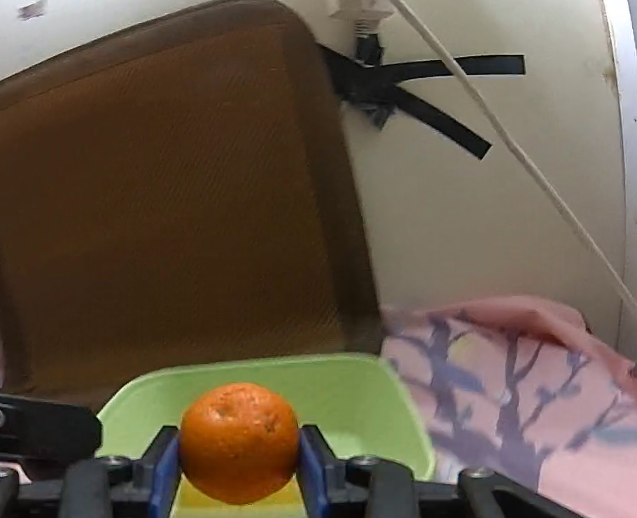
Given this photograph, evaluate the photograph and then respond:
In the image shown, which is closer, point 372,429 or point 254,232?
point 372,429

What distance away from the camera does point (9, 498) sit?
0.070 metres

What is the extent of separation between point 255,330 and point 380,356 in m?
0.109

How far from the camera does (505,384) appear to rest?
0.385 meters

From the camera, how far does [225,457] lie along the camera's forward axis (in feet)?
0.369

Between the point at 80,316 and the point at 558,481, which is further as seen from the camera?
the point at 80,316

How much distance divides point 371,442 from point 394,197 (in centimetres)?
21.9

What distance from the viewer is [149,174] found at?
16.75 inches

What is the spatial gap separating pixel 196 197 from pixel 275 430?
337mm

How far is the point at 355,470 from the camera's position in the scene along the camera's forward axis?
0.323 feet

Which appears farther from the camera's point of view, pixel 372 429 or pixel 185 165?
pixel 185 165

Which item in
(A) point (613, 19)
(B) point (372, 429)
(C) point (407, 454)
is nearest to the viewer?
(C) point (407, 454)

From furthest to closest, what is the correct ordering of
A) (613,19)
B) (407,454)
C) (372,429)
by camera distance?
1. (613,19)
2. (372,429)
3. (407,454)

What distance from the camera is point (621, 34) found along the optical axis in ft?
1.293

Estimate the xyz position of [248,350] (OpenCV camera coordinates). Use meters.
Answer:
(-0.059, 0.078, 0.440)

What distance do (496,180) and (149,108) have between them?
305 millimetres

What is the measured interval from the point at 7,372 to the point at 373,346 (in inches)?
14.55

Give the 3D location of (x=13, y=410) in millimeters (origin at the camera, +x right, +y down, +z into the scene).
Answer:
(-116, 57, 170)

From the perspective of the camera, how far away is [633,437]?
0.899ft

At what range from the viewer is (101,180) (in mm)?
427

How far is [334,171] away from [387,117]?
2.67 inches

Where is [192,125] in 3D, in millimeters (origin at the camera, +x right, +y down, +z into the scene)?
(-101, -113, 418)

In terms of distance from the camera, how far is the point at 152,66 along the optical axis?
0.410 meters
